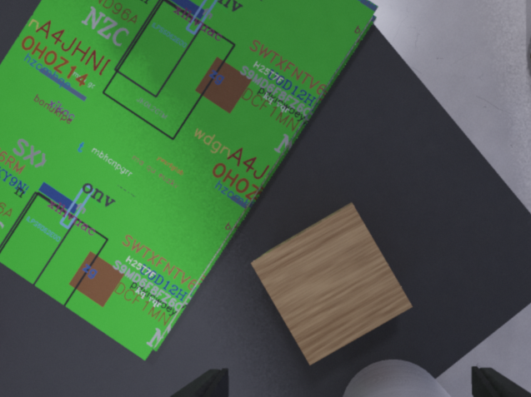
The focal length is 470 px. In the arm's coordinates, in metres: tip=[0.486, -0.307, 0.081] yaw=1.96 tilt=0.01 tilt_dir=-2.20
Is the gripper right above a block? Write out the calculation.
Block: pixel (331, 284)
Spot straight below the gripper: (348, 304)
Error right in the image ≈ -0.007 m
Error up in the image ≈ 0.009 m
Image right, in the arm's axes = (cos(yaw), sin(yaw)) = (cos(1.96), sin(1.96)) = (-0.379, 0.925)
Image up, in the arm's axes = (-sin(yaw), cos(yaw)) = (-0.925, -0.379)
Move = error right * image right + error up * image up = -0.007 * (-0.379, 0.925) + 0.009 * (-0.925, -0.379) = (-0.006, -0.010) m
Target = tip + move = (0.486, -0.307) + (-0.006, -0.010) = (0.480, -0.317) m
Distance to move = sqrt((-0.006)^2 + (-0.010)^2) = 0.012 m
Lined up (within 0.02 m)? 0.012 < 0.02, so yes
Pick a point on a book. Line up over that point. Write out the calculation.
Book: pixel (147, 141)
Spot straight below the gripper: (348, 304)
Error right in the image ≈ -0.102 m
Error up in the image ≈ 0.076 m
Image right, in the arm's axes = (cos(yaw), sin(yaw)) = (cos(1.96), sin(1.96)) = (-0.379, 0.925)
Image up, in the arm's axes = (-sin(yaw), cos(yaw)) = (-0.925, -0.379)
Move = error right * image right + error up * image up = -0.102 * (-0.379, 0.925) + 0.076 * (-0.925, -0.379) = (-0.032, -0.123) m
Target = tip + move = (0.486, -0.307) + (-0.032, -0.123) = (0.454, -0.430) m
Distance to move = sqrt((-0.032)^2 + (-0.123)^2) = 0.127 m
Lined up to begin with (within 0.02 m)? 0.127 >= 0.02, so no
